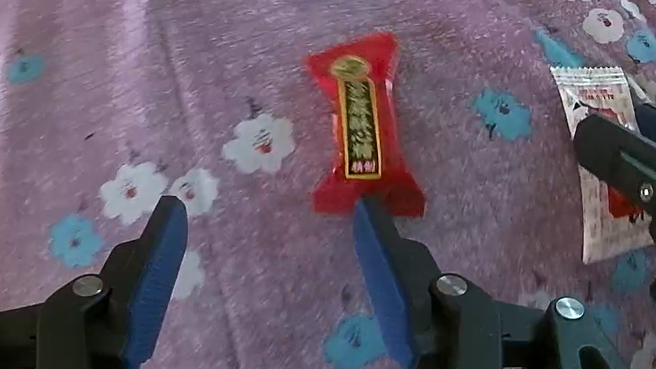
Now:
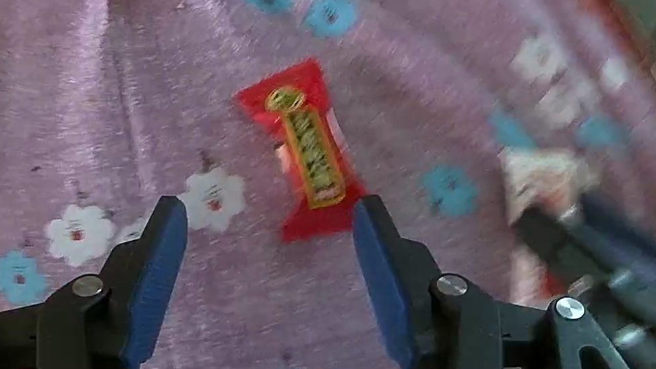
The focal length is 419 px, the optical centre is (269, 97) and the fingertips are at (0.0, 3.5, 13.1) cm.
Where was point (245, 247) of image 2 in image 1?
[297, 187]
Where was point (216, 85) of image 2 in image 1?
[259, 37]
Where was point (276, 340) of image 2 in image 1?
[333, 281]
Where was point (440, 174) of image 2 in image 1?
[490, 99]
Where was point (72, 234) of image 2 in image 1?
[126, 192]
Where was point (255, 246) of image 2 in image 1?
[307, 185]
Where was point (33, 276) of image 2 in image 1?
[88, 238]
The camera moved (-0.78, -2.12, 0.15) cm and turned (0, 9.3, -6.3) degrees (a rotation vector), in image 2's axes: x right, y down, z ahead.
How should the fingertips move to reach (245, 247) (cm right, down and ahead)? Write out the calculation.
In image 1: (297, 187)
Lens distortion: too large to triangulate
Depth by eye ~ 13.3 cm
Right of the camera ~ -0.8 cm
Down from the camera ~ 5.0 cm
Offset = (right, down, depth) - fingertips = (-0.8, 5.0, 13.3) - (0.0, 3.5, 13.1) = (-0.8, 1.5, 0.2) cm
Would the fingertips close on that exact spot? maybe
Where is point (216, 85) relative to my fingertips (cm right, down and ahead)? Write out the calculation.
In image 1: (259, 37)
Lens distortion: small
Without the rotation = (259, 37) rotated by (0, -9.3, 6.3) degrees = (197, 32)
Shift in y = 32 - 85 = -53 px
Pixels from centre = 32 - 97 = -65 px
Depth = (focal length * move down - pixels from centre * move ahead) / shift = (419 * (-2.12) - (-65) * 0.15) / (-53) = (-888.28 - (-9.75)) / (-53) = -878.53 / (-53) = 16.6 cm
Right of the camera = (x - centre x) * depth / focal length = (216 - 269) * 16.6 / 419 = -2.1 cm
Down from the camera = (y - centre y) * depth / focal length = (85 - 97) * 16.6 / 419 = -0.5 cm
Offset = (right, down, depth) - fingertips = (-2.1, -0.5, 16.6) - (0.0, 3.5, 13.1) = (-2.1, -4.0, 3.5) cm
Would the fingertips close on that exact spot? no
